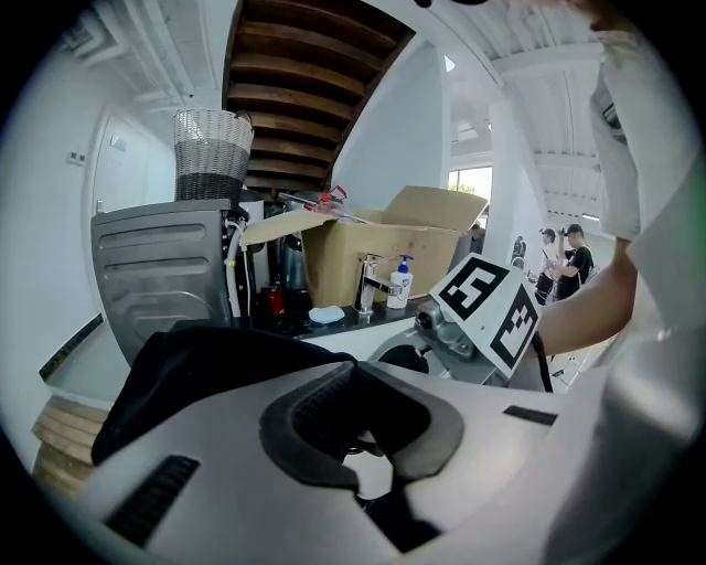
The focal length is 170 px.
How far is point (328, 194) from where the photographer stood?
0.76 meters

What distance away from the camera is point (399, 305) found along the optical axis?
52.2cm

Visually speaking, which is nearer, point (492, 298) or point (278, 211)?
point (492, 298)

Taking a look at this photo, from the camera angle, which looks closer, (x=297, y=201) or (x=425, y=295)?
(x=425, y=295)

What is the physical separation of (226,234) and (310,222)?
0.920 ft

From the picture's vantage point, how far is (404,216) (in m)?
0.91

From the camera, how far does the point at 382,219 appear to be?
103.8 centimetres

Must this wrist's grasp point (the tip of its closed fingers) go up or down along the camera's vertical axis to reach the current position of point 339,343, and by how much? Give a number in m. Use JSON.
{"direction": "down", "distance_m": 0.101}

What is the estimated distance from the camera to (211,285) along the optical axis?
0.41 meters

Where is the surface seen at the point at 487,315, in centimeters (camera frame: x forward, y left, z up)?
(9.6, -9.1, -2.3)

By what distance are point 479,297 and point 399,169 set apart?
1298mm

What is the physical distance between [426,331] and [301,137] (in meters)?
2.14

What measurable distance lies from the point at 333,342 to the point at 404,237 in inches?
14.41

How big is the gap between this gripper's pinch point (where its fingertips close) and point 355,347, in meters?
0.33

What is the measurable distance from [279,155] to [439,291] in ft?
7.23

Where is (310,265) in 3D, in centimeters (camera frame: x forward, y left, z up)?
(66.5, 17.8, 6.5)

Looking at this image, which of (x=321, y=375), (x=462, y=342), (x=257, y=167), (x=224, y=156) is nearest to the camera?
(x=321, y=375)

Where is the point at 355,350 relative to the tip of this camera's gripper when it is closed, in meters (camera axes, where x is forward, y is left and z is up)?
(0.314, 0.004, -0.130)

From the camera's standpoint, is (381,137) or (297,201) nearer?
(297,201)

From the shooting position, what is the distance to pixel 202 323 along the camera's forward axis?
1.037ft

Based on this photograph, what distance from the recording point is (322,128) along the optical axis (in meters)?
1.39

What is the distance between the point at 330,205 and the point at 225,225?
0.47 m

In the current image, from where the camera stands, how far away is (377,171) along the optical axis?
1.28m

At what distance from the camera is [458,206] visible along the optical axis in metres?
0.70

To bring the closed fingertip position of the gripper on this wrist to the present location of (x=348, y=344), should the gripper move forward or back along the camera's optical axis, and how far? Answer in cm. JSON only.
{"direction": "forward", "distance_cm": 29.9}

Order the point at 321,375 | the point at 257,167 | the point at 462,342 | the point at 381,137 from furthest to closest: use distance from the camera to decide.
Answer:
the point at 257,167 > the point at 381,137 > the point at 462,342 > the point at 321,375

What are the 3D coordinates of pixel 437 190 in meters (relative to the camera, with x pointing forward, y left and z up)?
(0.831, -0.477, 0.523)
